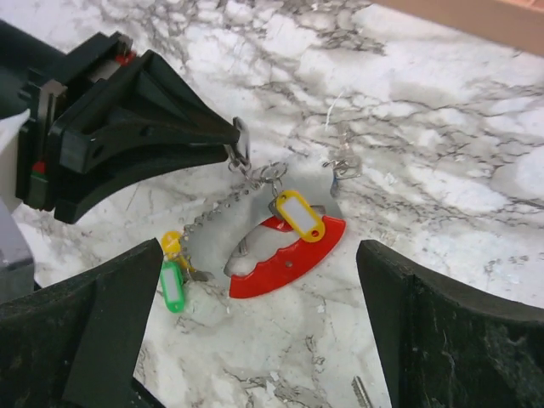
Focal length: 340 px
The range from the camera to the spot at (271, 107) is 324 mm.
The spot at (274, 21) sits 341 mm from the camera.
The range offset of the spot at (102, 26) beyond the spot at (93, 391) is 319 mm.
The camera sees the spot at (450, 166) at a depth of 269 mm.
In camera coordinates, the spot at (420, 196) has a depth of 271 mm.
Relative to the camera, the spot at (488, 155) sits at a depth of 263 mm.
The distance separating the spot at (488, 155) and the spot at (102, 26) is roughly 449 mm.
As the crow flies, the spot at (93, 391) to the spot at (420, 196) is 253 mm.
